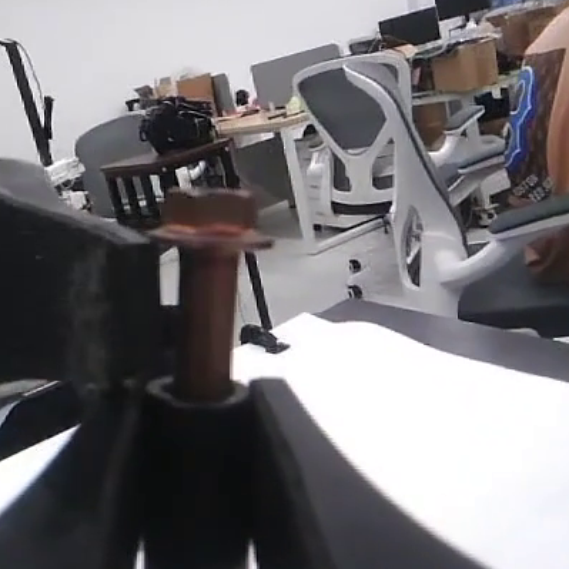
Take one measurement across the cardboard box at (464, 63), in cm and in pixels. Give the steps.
Physical span ≈ 21.0 cm
Edges: (460, 46), (471, 91)
Span in the image = √((471 - 460)² + (91 - 46)²) = 46 px
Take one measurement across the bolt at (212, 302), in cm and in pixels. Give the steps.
Physical span ≈ 3.2 cm
Edges: (212, 190), (212, 401)
Span in the image = 401 - 190 = 211 px
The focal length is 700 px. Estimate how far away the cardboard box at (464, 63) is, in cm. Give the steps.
Distance from the camera = focal length × physical span / span in the image = 700 × 21.0 / 46 = 319.6 cm
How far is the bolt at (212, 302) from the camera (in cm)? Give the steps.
Distance from the camera = focal length × physical span / span in the image = 700 × 3.2 / 211 = 10.6 cm
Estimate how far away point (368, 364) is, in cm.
68.6
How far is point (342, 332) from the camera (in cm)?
78.0
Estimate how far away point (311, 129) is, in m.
3.707
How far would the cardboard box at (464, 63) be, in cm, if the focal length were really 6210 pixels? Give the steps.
Distance from the camera = focal length × physical span / span in the image = 6210 × 21.0 / 46 = 2835.0 cm
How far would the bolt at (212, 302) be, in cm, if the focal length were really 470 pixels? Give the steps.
Distance from the camera = focal length × physical span / span in the image = 470 × 3.2 / 211 = 7.1 cm
